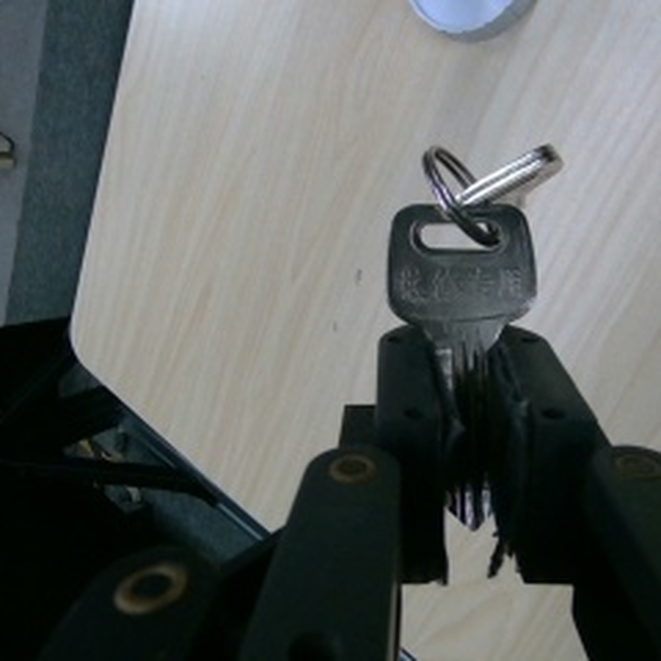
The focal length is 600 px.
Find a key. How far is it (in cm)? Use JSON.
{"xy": [461, 290], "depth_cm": 9.5}
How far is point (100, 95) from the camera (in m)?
1.176
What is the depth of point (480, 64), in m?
0.264
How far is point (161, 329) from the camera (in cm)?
39.2
